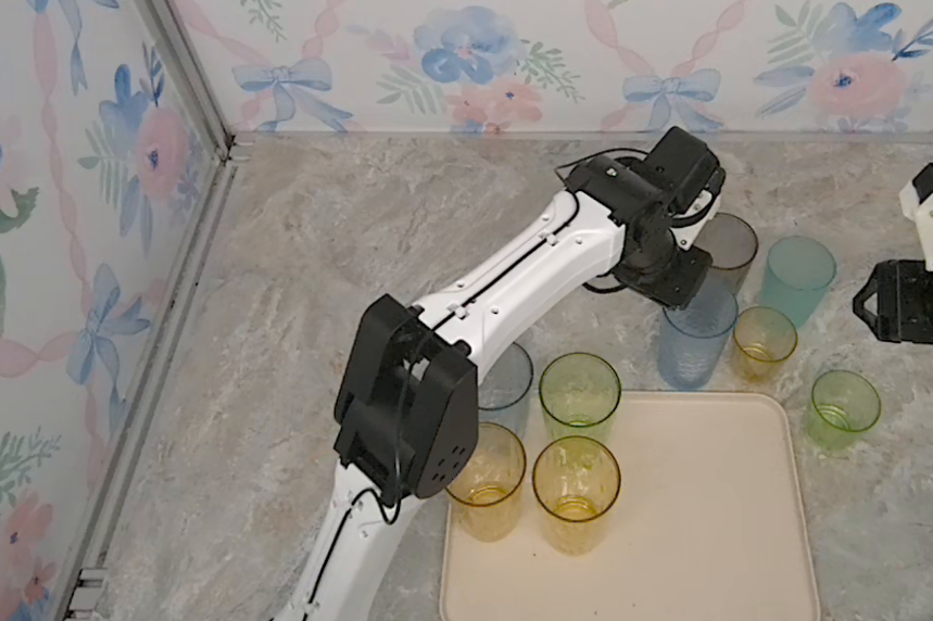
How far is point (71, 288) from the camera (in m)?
0.917
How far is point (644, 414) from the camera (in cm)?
97.0
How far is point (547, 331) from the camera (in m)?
1.035
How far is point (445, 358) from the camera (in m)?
0.543
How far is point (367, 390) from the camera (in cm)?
57.2
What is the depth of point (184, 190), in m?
1.194
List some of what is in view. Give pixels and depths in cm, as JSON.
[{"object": "small green plastic cup", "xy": [843, 405], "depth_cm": 95.1}, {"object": "tall green plastic cup", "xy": [587, 387], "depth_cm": 80.8}, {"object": "beige plastic tray", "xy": [711, 537], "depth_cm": 86.8}, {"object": "small yellow plastic cup", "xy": [764, 337], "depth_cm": 100.2}, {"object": "teal plastic cup", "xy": [799, 268], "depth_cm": 97.0}]
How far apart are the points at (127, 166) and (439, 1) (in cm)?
45.5
